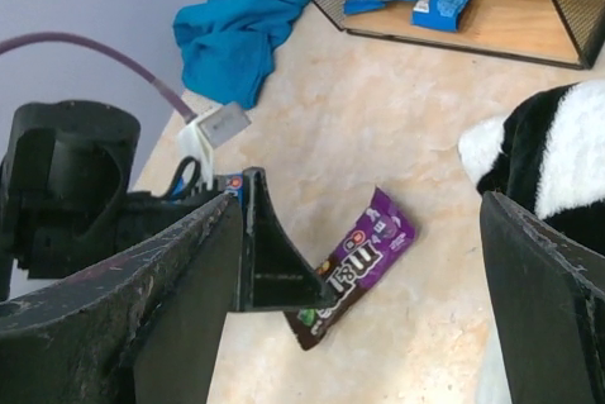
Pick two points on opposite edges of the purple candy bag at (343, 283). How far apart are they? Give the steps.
Physical size ≈ 13.5 cm
Endpoints: (300, 342), (399, 209)
Apparent size = √((399 - 300)² + (342 - 209)²) = 166 px
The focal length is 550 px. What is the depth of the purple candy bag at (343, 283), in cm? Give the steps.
Depth = focal length · physical size / apparent size = 550 · 13.5 / 166 = 44.7 cm
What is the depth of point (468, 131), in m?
0.455
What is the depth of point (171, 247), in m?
0.100
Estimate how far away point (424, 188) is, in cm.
47.0
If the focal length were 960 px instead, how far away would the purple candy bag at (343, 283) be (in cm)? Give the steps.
Depth = focal length · physical size / apparent size = 960 · 13.5 / 166 = 78.1 cm
